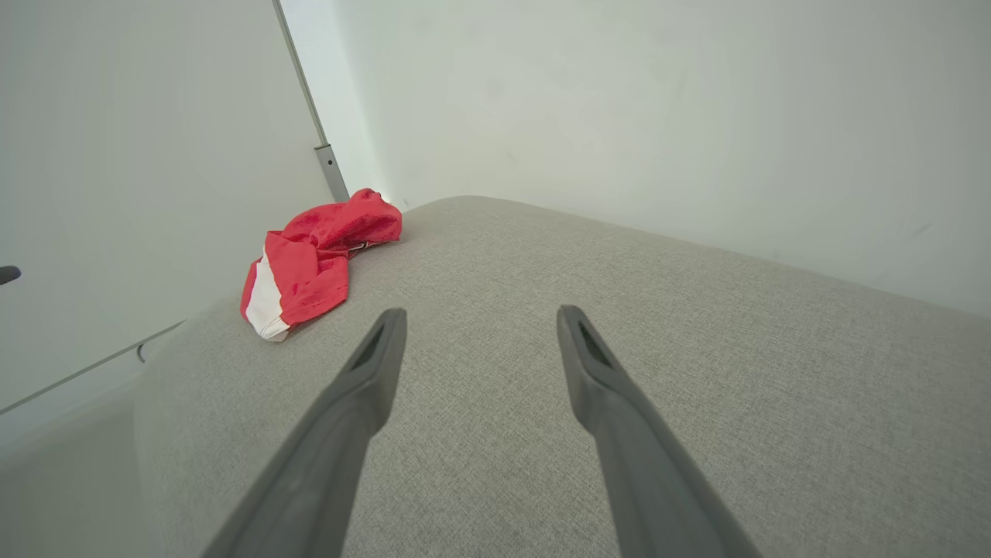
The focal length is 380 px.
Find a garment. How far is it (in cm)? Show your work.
Location: (313, 259)
Opposite edges: (240, 306), (399, 210)
Apparent size = √((399 − 240)² + (306 − 210)²) = 186 px
Real size ≈ 20.4 cm
Distance = focal length × real size ÷ apparent size = 380 × 20.4 ÷ 186 = 41.7 cm
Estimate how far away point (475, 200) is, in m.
0.589
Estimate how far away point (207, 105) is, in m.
0.815
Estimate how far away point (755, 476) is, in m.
0.174
